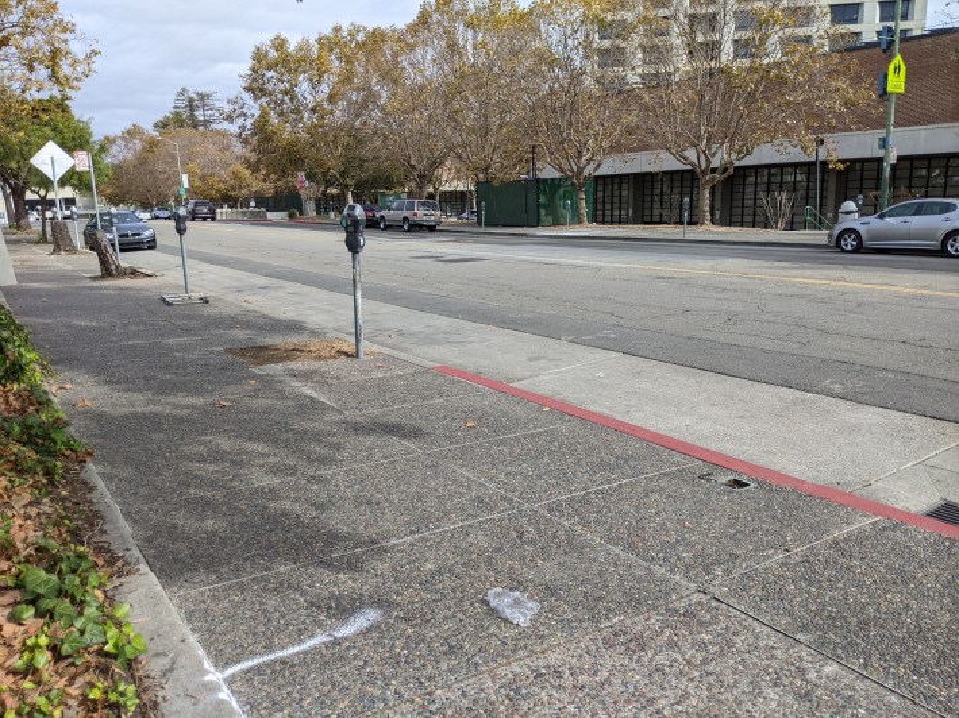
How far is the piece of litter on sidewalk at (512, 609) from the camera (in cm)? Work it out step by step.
Endpoints: (486, 593), (534, 616)
Real size ≈ 22.9 cm
Size in the image = sqrt((534 - 486)^2 + (616 - 593)^2) = 53 px
Focal length ≈ 820 px
Depth = focal length * real size / size in the image = 820 * 22.9 / 53 = 354.3 cm
